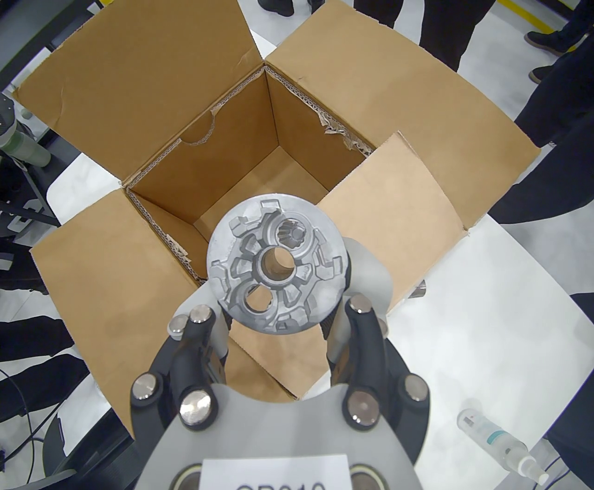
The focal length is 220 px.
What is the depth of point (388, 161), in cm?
21.4
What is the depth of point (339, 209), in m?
0.203
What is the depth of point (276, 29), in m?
1.200
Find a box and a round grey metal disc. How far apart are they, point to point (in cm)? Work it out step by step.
Box: pixel (168, 94), depth ≈ 23.1 cm
Round grey metal disc: pixel (262, 223), depth ≈ 9.0 cm
Offset in the image plane ≈ 19.7 cm
Depth offset = 23.1 - 9.0 = 14.1 cm
Distance = sqrt(offset in the image plane^2 + depth offset^2) = sqrt(19.7^2 + 14.1^2) = 24.2 cm
